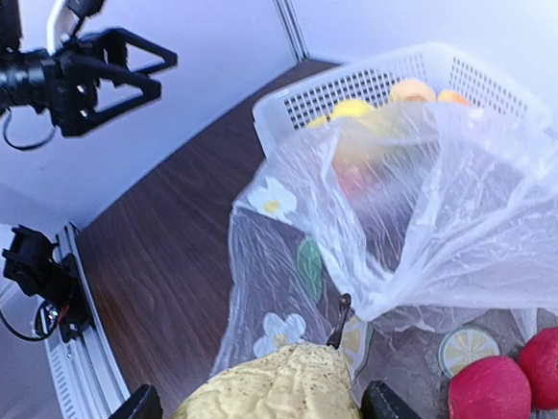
Of the red pomegranate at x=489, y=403 and the bumpy yellow-green fruit at x=284, y=406, the object with the smaller distance to the gripper's fingertips is the bumpy yellow-green fruit.
To place the red pomegranate at the white basket at x=284, y=110, the robot would have to move it horizontally to the left in the image.
Pushing the red pomegranate to the white basket at x=284, y=110 moves it, in depth from the camera, farther
The vertical direction in the picture that takes the white basket at x=284, y=110 to the bumpy yellow-green fruit at x=284, y=406 is down.
